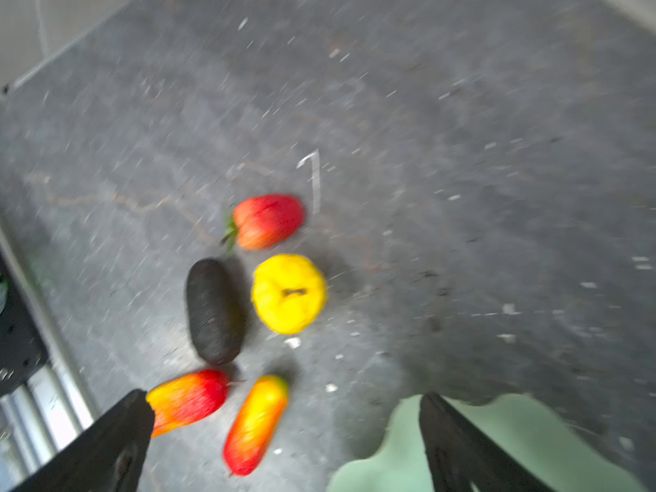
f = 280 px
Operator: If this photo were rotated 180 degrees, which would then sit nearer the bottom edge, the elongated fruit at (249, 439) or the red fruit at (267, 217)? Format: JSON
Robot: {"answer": "the red fruit"}
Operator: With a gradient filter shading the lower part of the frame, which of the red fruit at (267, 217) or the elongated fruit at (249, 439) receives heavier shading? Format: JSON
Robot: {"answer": "the elongated fruit"}
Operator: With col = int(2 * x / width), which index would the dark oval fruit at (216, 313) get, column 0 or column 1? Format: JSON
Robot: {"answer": "column 0"}
